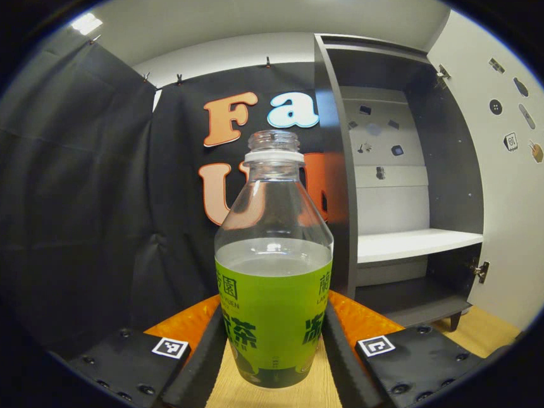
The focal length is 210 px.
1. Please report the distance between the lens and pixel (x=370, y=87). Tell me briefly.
58.8 cm from the camera.
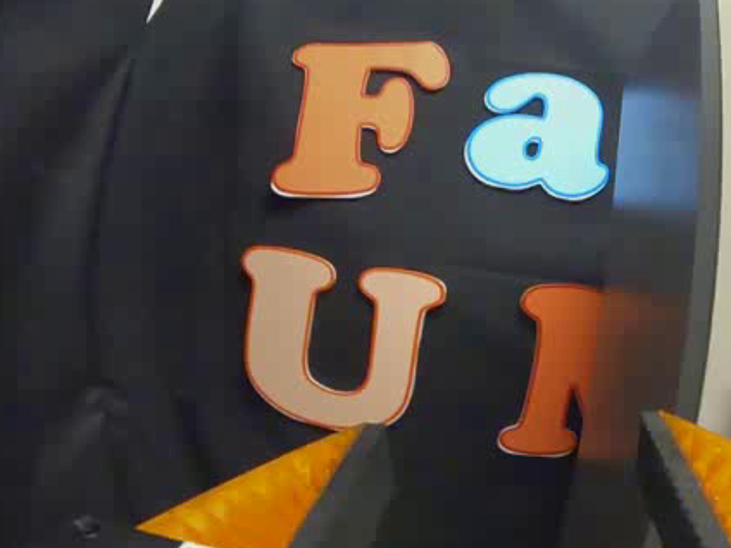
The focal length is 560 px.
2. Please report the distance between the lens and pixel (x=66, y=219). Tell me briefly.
78.2 cm from the camera.
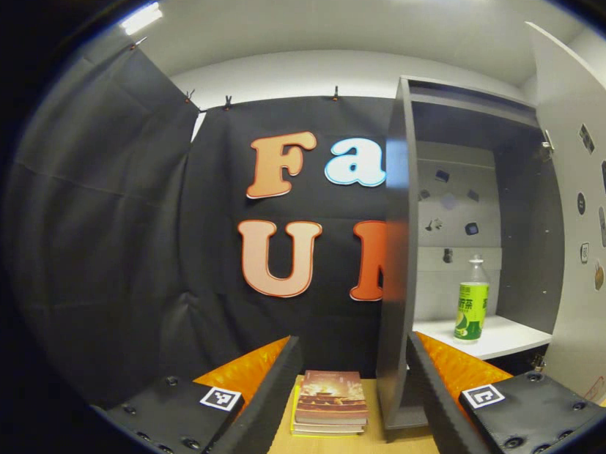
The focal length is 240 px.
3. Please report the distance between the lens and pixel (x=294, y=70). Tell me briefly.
133.2 cm from the camera.
